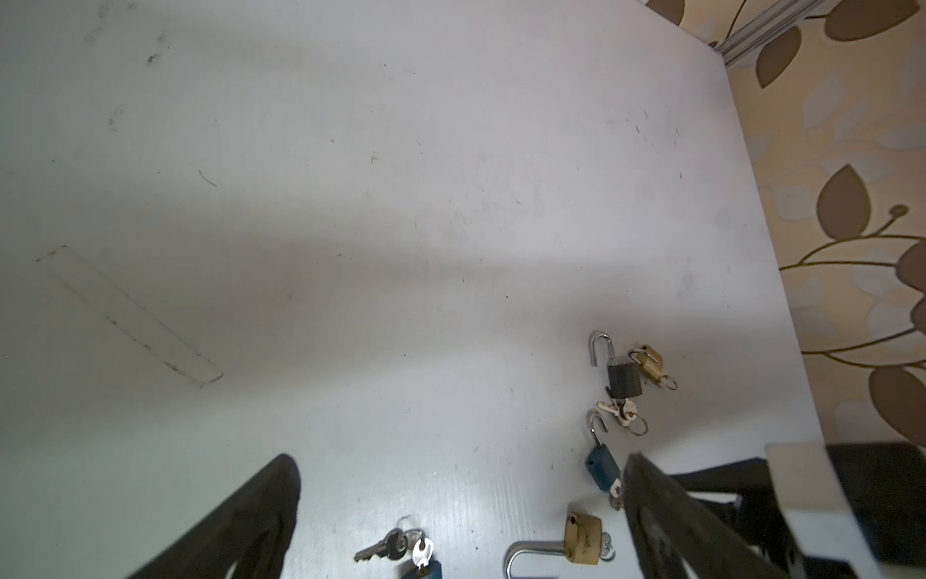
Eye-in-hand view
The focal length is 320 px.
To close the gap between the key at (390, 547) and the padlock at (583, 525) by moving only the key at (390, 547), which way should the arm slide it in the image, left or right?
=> Right.
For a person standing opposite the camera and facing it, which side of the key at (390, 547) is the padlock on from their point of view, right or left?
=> Left.
